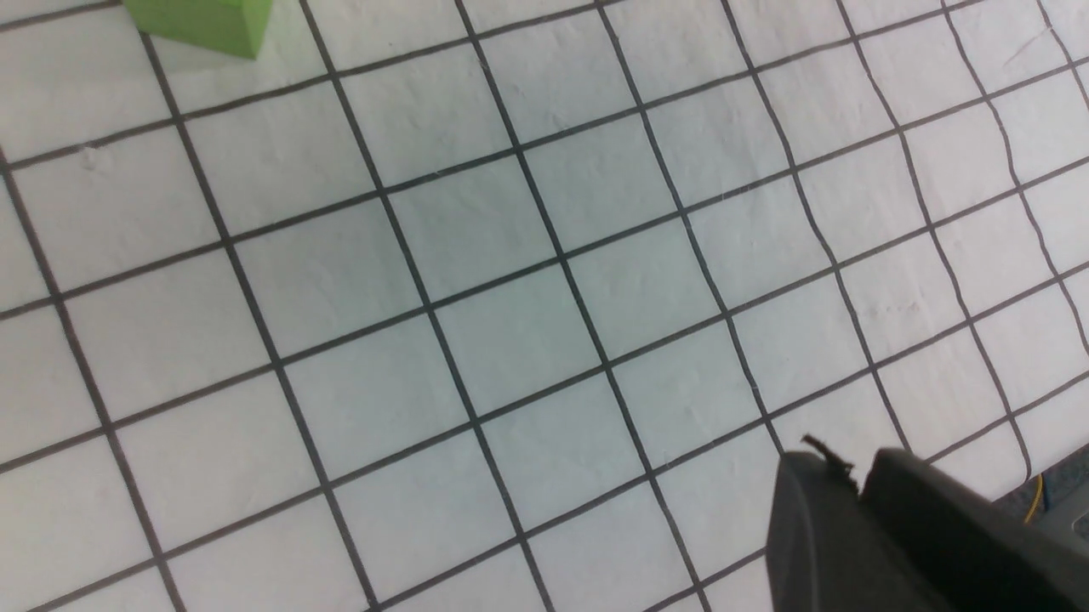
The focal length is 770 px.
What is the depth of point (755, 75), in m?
0.286
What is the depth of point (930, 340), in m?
0.292
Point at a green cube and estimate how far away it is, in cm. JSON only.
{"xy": [217, 24], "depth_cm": 22.1}
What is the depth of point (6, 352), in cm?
21.2
